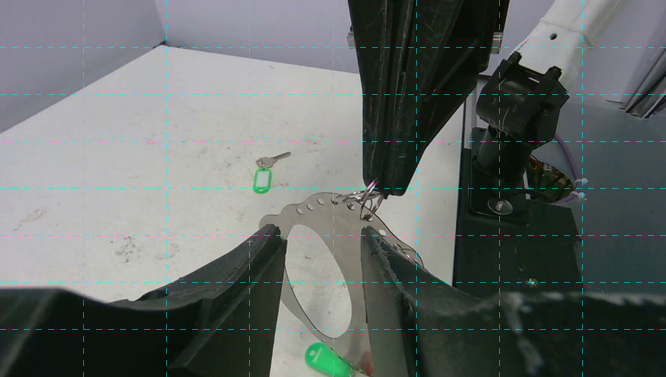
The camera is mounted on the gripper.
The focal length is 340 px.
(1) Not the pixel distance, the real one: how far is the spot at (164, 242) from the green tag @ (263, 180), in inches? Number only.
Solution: 5.7
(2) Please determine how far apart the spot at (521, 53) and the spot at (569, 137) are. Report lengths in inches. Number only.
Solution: 10.3
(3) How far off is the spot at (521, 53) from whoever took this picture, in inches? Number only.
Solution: 14.9
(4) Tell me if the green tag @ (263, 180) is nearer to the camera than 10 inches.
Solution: no
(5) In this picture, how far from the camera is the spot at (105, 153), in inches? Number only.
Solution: 19.8
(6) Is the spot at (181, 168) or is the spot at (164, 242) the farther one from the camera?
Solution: spot at (181, 168)
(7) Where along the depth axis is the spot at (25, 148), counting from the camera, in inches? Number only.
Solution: 20.0
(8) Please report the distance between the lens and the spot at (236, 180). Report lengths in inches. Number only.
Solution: 18.3
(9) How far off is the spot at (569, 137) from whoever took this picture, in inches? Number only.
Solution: 21.9
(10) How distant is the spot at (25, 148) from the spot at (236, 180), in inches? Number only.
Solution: 13.4
